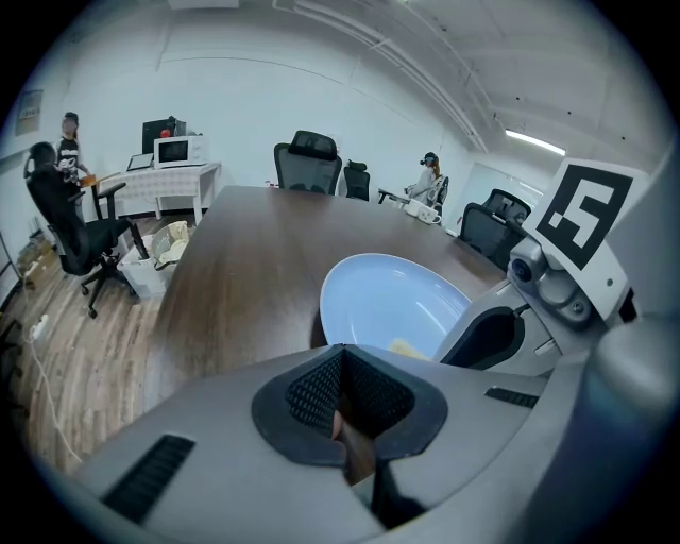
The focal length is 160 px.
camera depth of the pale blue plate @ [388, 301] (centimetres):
22.2
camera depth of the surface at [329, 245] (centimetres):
32.4
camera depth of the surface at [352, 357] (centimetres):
9.2
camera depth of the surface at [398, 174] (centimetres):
332.1
